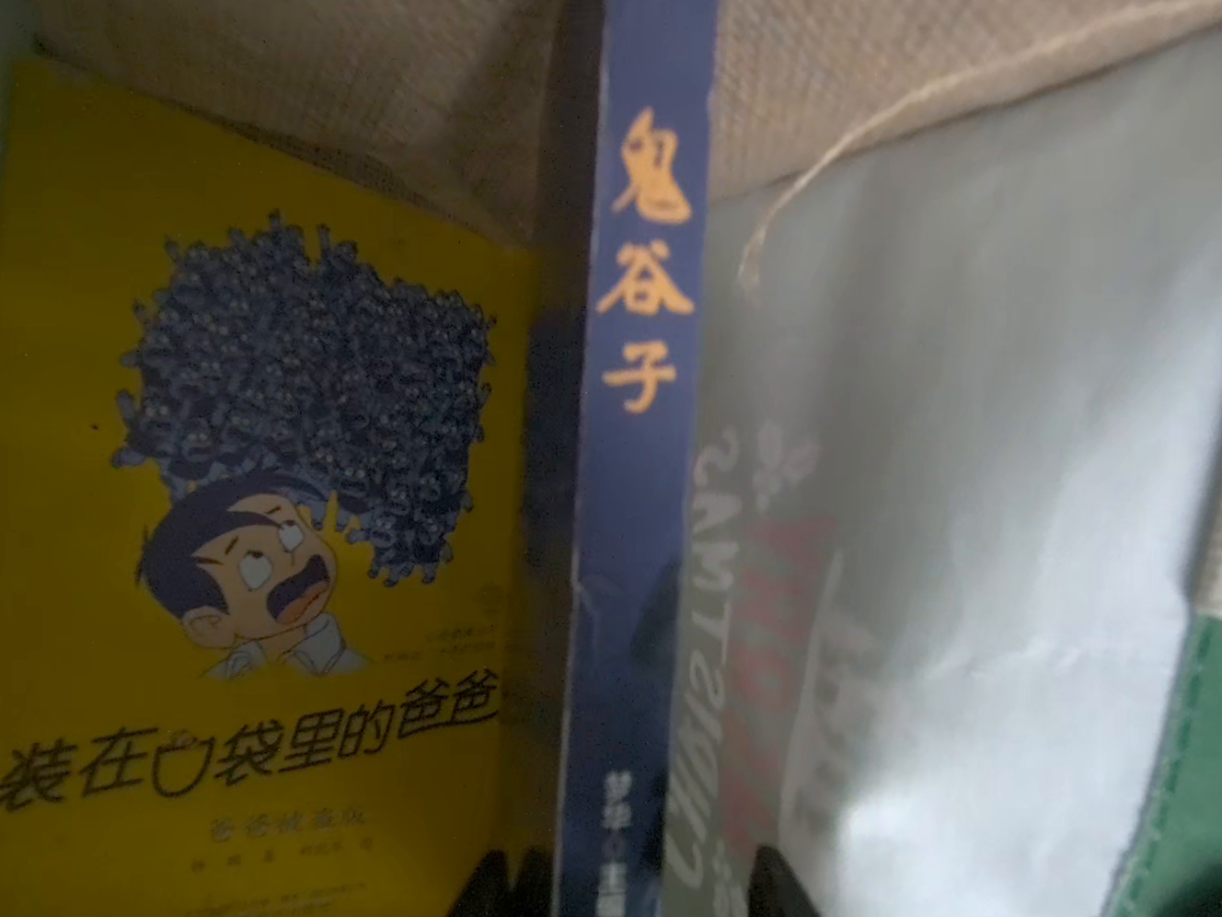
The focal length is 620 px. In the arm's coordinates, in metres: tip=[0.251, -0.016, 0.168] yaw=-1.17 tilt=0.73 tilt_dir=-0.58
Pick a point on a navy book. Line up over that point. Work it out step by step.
Navy book: pixel (637, 453)
Going straight down, the gripper lands at: (400, 669)
Gap right in the picture: about -0.014 m (as if seen from straight overhead; perspective puts the point's pixel right of the landing spot)
Gap up in the picture: about 0.059 m
Picture right, in the arm's axes = (cos(yaw), sin(yaw)) = (cos(-1.17), sin(-1.17)) = (0.390, -0.921)
Picture up, in the arm's axes = (-sin(yaw), cos(yaw)) = (0.921, 0.390)
Move = gap right * picture right + gap up * picture up = -0.014 * (0.390, -0.921) + 0.059 * (0.921, 0.390) = (0.049, 0.036) m
Goal = tip + move = (0.251, -0.016) + (0.049, 0.036) = (0.300, 0.020) m
Length of the move = sqrt(0.049^2 + 0.036^2) = 0.061 m
Lined up already (within 0.02 m)? 0.061 >= 0.02, so no
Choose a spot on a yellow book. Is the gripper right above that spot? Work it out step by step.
Yellow book: pixel (175, 596)
Going straight down, the gripper lands at: (400, 669)
Gap right in the picture: about -0.056 m
Gap up in the picture: about 0.028 m
Picture right, in the arm's axes = (cos(yaw), sin(yaw)) = (cos(-1.17), sin(-1.17)) = (0.390, -0.921)
Picture up, in the arm's axes = (-sin(yaw), cos(yaw)) = (0.921, 0.390)
Move = gap right * picture right + gap up * picture up = -0.056 * (0.390, -0.921) + 0.028 * (0.921, 0.390) = (0.004, 0.062) m
Goal = tip + move = (0.251, -0.016) + (0.004, 0.062) = (0.255, 0.046) m
Length of the move = sqrt(0.004^2 + 0.062^2) = 0.062 m
Lined up (within 0.02 m)? 0.062 >= 0.02, so no
